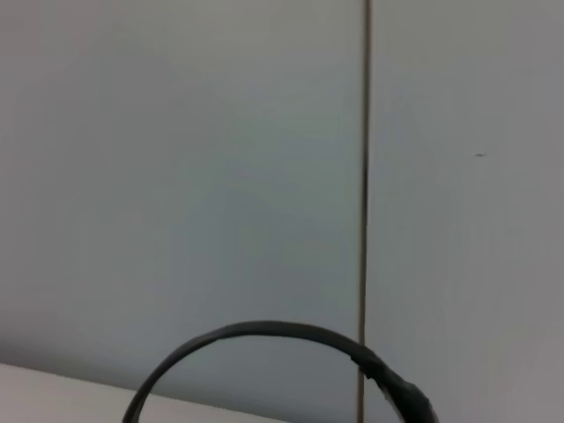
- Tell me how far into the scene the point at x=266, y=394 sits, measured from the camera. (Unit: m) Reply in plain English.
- The camera is separated from the point at x=266, y=394 by 0.453 m.
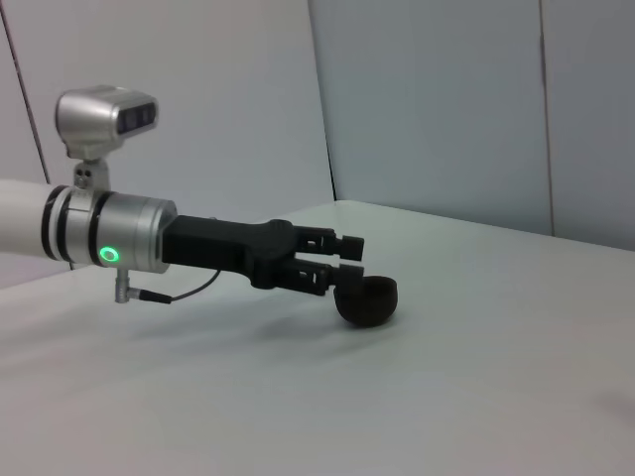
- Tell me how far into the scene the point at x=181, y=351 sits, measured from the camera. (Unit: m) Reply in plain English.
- The camera is separated from the point at x=181, y=351 by 0.483 m.
